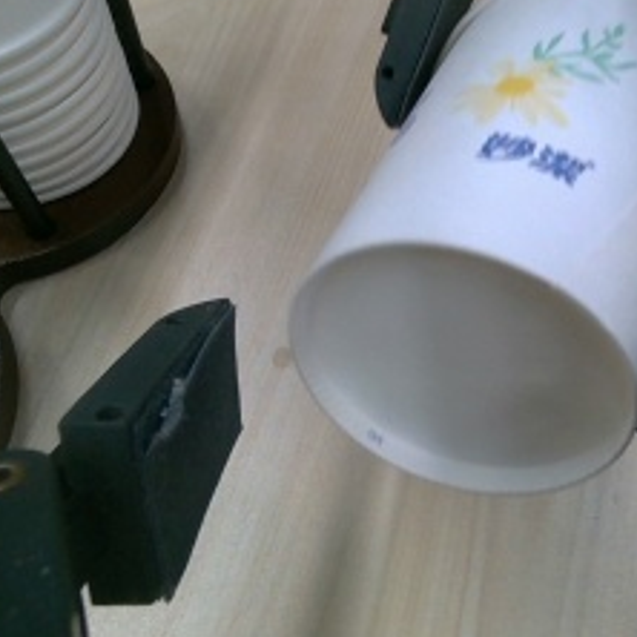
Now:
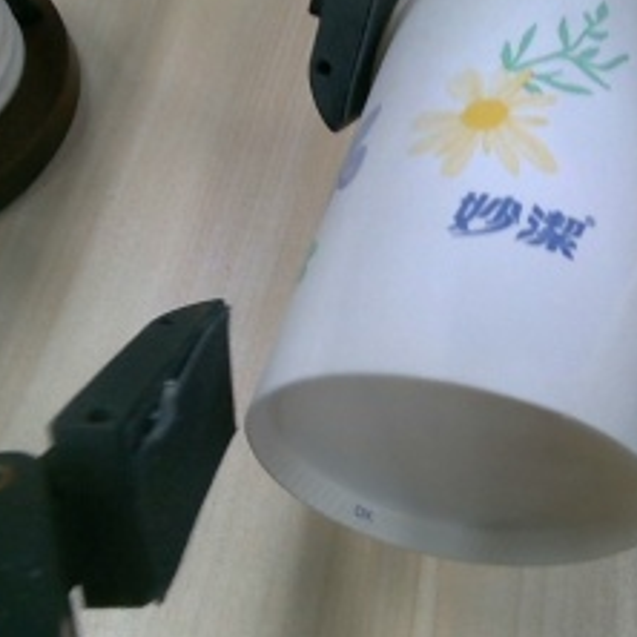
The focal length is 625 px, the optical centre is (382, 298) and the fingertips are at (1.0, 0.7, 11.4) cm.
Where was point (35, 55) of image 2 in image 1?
[147, 117]
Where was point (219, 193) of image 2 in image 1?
[297, 247]
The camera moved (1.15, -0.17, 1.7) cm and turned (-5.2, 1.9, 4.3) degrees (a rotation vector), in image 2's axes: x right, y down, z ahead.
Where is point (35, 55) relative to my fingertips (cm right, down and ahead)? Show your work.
In image 1: (147, 117)
Lens distortion: small
Corrected for the turn = (147, 117) rotated by (5.2, -1.9, -4.3) degrees = (100, 71)
Disparity in x = 100 - 35 = 65 px
Pixels from centre = 100 - 382 = -282 px
Depth = (focal length · move right - pixels from centre · move ahead) / disparity = (625 · 1.15 - (-282) · 1.7) / 65 = (718.75 - (-479.4)) / 65 = 1198.15 / 65 = 18.4 cm
Right of the camera ≈ -10.3 cm
Down from the camera ≈ -7.3 cm
Offset = (right, down, depth) - fingertips = (-10.3, -7.3, 18.4) - (1.0, 0.7, 11.4) = (-11.3, -8.0, 7.0) cm
Would closing now pinch that exact spot? no
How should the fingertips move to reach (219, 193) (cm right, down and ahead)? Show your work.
In image 1: (297, 247)
Lens distortion: small
Corrected for the turn = (297, 247) rotated by (5.2, -1.9, -4.3) degrees = (269, 196)
Disparity in x = 269 - 219 = 50 px
Pixels from centre = 269 - 382 = -113 px
Depth = (focal length · move right - pixels from centre · move ahead) / disparity = (625 · 1.15 - (-113) · 1.7) / 50 = (718.75 - (-192.1)) / 50 = 910.85 / 50 = 18.2 cm
Right of the camera = (x - centre x) · depth / focal length = (219 - 382) · 18.2 / 625 = -4.7 cm
Down from the camera = (y - centre y) · depth / focal length = (193 - 298) · 18.2 / 625 = -3.1 cm
Offset = (right, down, depth) - fingertips = (-4.7, -3.1, 18.2) - (1.0, 0.7, 11.4) = (-5.7, -3.8, 6.8) cm
Would closing now pinch that exact spot? no
